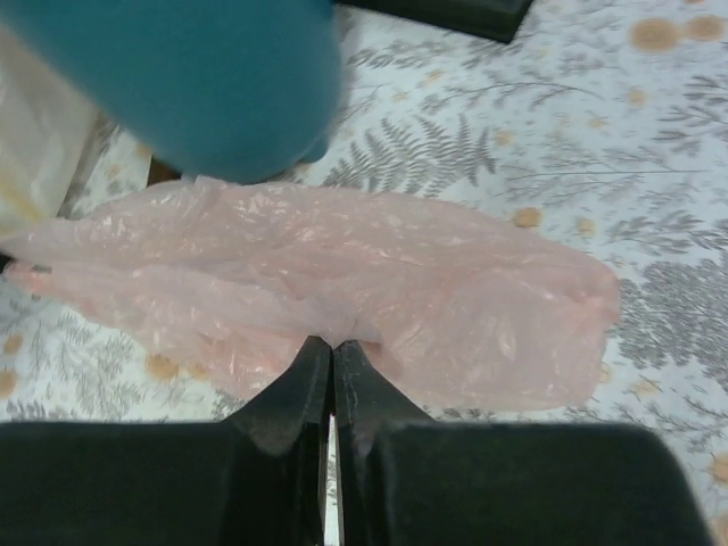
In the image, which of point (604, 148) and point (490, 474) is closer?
point (490, 474)

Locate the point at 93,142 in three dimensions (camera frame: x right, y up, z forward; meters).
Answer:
(-0.304, 0.146, 0.535)

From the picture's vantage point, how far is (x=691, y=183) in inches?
15.91

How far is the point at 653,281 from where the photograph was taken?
385 mm

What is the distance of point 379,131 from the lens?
473mm

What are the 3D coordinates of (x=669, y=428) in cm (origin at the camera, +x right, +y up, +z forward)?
(21.2, -10.8, 35.0)

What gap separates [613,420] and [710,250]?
151mm

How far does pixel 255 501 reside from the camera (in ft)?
0.12

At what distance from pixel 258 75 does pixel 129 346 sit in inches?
10.82

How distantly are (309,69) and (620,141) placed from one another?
26.6cm

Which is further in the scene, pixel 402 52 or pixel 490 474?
pixel 402 52

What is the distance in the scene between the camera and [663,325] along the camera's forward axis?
373 millimetres

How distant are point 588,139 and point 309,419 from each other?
42.7 centimetres

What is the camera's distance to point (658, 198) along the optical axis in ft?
1.33

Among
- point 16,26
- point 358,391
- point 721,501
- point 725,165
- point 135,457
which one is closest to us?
point 135,457

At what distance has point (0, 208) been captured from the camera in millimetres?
527

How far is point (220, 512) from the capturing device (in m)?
0.03

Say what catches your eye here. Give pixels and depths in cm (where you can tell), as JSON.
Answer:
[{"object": "bag", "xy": [338, 284]}, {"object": "bin", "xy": [179, 80], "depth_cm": 30.6}]
